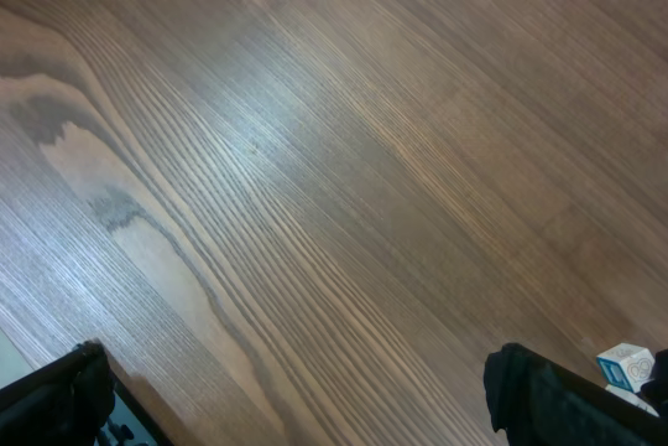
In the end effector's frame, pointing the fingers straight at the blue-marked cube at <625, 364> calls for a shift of 287 mm right and 198 mm down.
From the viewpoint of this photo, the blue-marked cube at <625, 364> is 357 mm away.
